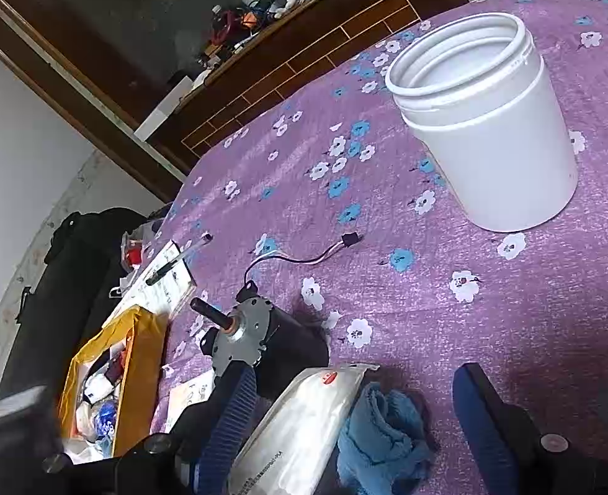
Pixel x=83, y=142 is how far from the camera? Report lengths in cm. Answer in JSON. Answer: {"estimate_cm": 167.2}
Taking depth into account, what's the distance between pixel x=83, y=142 and pixel x=578, y=446? Report lengths in cm. Answer in JSON. Answer: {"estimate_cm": 209.6}
So which is further, pixel x=79, y=335 or pixel x=350, y=472? Answer in JSON. Answer: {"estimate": "pixel x=79, y=335"}
Work out how far pixel x=160, y=62 is from the camera's viewpoint. Report lengths in cm. Answer in JSON. Answer: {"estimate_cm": 136.4}
Distance of pixel x=578, y=446 from the lens? Report lengths in cm. Answer in JSON. Answer: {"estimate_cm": 11.5}
Along the viewing direction, how far away is pixel x=445, y=382? Report lengths in cm. Answer in JSON. Answer: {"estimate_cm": 17.9}
How far does pixel x=95, y=388 lie from the point of view of this shot? Report lengths in cm. Answer in JSON. Answer: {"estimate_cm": 37.1}
